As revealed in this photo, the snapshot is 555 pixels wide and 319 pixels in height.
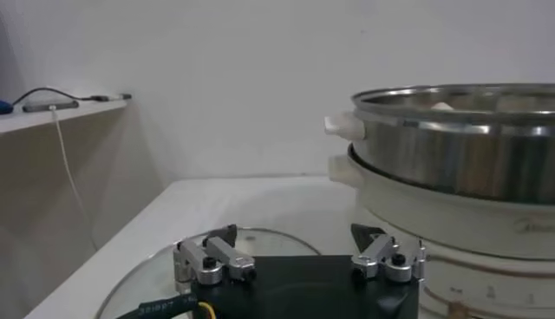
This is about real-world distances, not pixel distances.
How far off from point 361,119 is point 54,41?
2.413 feet

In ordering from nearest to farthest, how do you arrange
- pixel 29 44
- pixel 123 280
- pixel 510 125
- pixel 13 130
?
pixel 510 125 → pixel 123 280 → pixel 13 130 → pixel 29 44

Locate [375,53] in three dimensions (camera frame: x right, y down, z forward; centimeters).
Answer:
(20.5, -23.3, 60.7)

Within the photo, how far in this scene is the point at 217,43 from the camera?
62.8 cm

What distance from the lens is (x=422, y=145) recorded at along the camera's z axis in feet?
0.840

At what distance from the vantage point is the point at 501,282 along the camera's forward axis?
0.252 meters

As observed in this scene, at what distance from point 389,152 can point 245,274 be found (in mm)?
202

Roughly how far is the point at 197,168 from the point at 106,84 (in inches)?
11.49

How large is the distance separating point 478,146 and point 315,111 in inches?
17.70

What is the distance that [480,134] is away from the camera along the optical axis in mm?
223

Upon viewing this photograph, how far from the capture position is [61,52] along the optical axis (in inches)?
26.01

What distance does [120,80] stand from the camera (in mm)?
670

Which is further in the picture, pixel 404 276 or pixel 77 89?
pixel 77 89

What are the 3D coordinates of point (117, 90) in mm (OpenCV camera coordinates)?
(-390, -171, 678)

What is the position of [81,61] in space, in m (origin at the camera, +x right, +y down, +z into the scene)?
(-0.469, -0.236, 0.663)

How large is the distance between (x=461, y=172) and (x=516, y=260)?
0.094 metres

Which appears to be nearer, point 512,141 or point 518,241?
point 512,141

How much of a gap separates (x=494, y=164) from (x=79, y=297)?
1.569ft

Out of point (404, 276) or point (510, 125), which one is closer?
point (404, 276)

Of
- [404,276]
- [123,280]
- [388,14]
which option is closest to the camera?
[404,276]

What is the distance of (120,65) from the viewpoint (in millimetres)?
659

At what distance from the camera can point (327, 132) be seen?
0.332 metres

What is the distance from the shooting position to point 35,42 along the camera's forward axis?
65.7 centimetres
